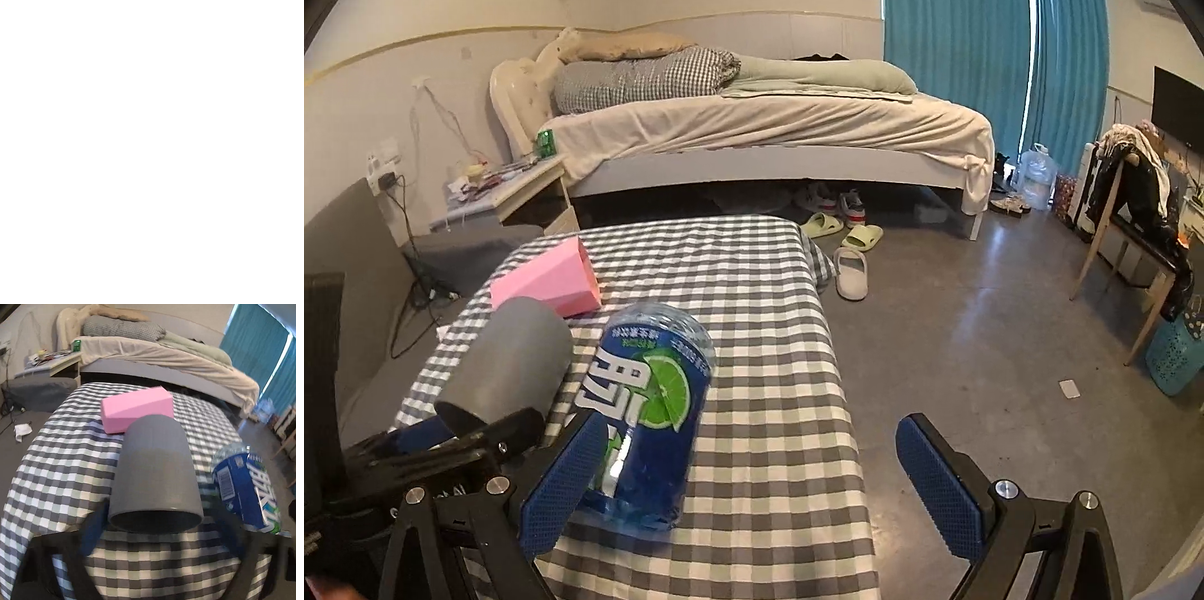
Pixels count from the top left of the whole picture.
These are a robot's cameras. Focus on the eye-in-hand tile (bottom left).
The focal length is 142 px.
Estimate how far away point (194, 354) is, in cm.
98.7
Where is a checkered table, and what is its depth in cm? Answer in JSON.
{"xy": [60, 465], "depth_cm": 13.9}
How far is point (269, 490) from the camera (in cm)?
11.0
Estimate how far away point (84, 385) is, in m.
0.272
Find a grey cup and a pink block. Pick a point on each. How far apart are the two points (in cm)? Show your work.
Grey cup: pixel (155, 469), depth ≈ 9.0 cm
Pink block: pixel (134, 410), depth ≈ 17.0 cm
Offset in the image plane ≈ 7.7 cm
Depth offset = 17.0 - 9.0 = 8.0 cm
Straight-line distance = √(offset in the image plane² + depth offset²) = √(7.7² + 8.0²) = 11.1 cm
